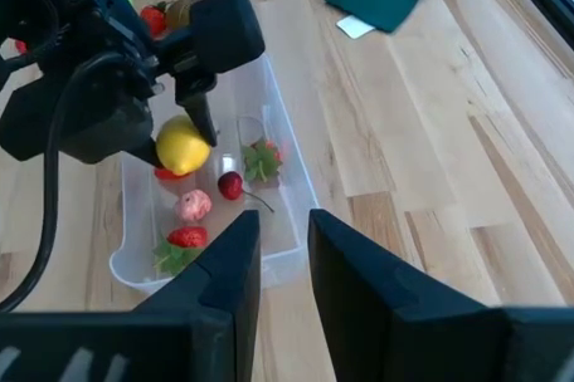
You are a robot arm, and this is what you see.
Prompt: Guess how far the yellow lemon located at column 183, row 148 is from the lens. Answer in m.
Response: roughly 0.313 meters

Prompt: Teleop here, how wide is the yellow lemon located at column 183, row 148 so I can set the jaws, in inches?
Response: roughly 1.4 inches

